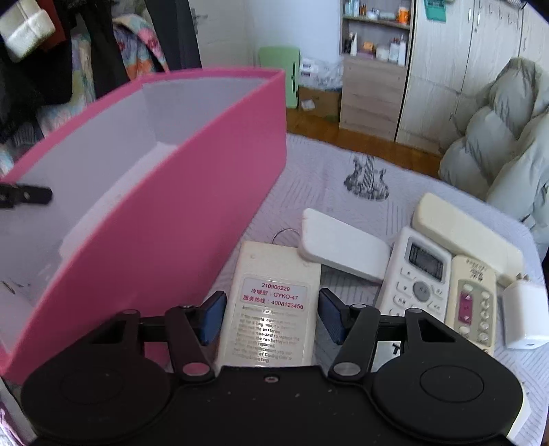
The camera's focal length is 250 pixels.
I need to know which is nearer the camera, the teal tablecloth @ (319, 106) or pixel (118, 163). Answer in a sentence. I can't tell, because I don't see any teal tablecloth.
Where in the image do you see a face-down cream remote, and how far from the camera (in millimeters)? (275, 302), 132 millimeters
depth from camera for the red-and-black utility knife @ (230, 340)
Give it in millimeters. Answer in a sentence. No red-and-black utility knife in view, so I can't say.
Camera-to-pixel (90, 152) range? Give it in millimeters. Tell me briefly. The photo places pixel (90, 152) at a depth of 224 millimeters.
